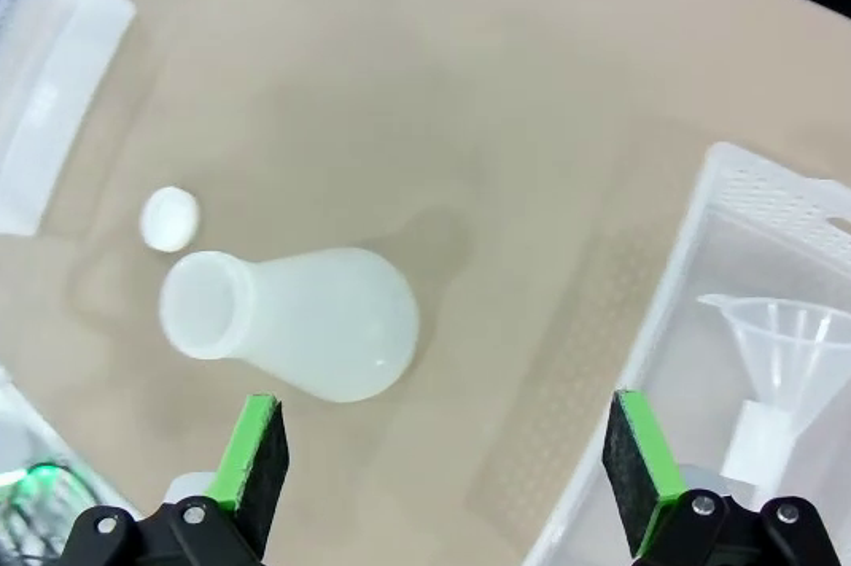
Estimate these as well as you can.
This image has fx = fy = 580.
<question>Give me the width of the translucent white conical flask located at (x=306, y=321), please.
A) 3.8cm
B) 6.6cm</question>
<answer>B</answer>
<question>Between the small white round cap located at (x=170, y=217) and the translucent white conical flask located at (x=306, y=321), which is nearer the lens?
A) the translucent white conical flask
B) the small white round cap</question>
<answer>A</answer>
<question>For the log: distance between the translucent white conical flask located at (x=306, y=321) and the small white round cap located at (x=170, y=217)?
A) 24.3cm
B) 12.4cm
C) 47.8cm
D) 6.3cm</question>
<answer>A</answer>
